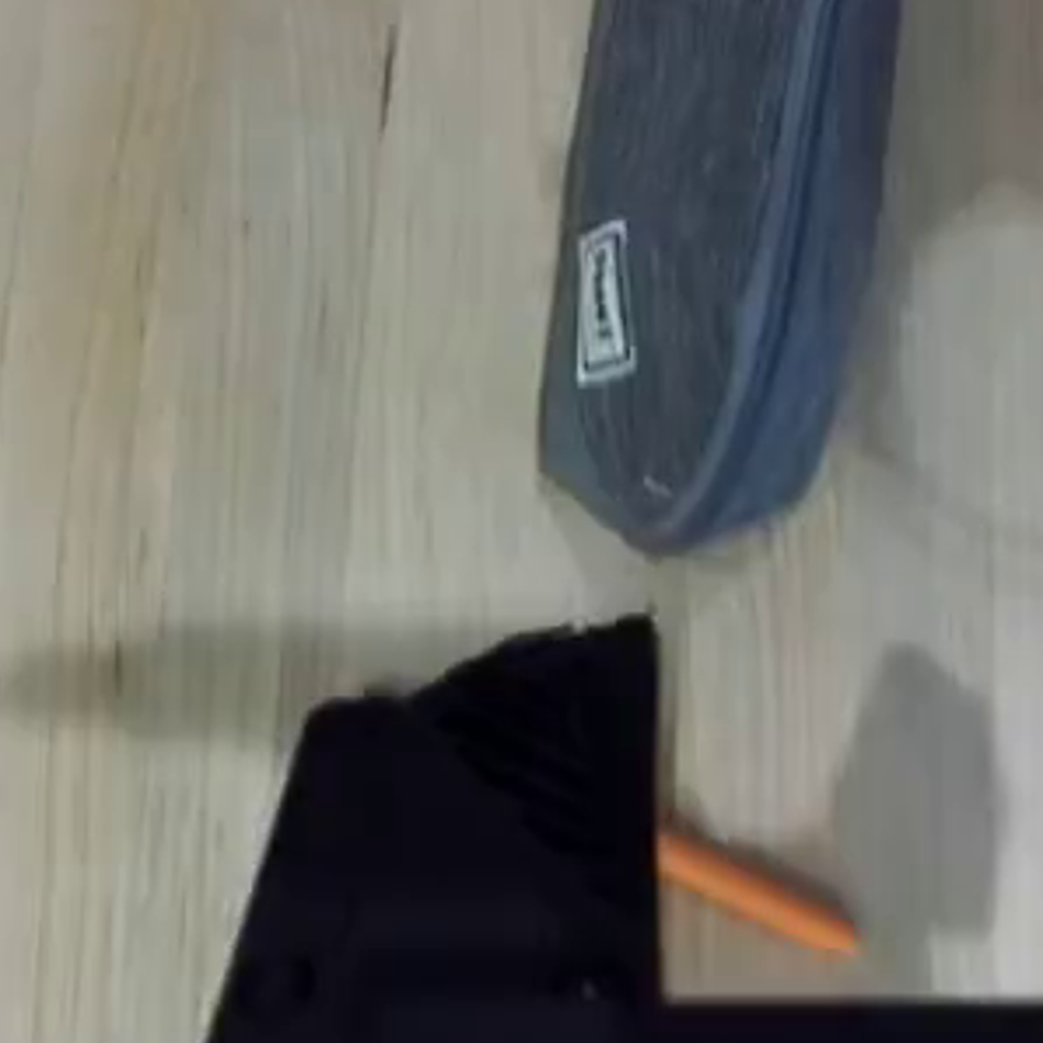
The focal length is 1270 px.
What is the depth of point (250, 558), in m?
0.334
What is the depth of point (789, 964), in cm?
34.1
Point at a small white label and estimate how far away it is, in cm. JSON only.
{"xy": [607, 320], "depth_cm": 31.3}
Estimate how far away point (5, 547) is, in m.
0.324
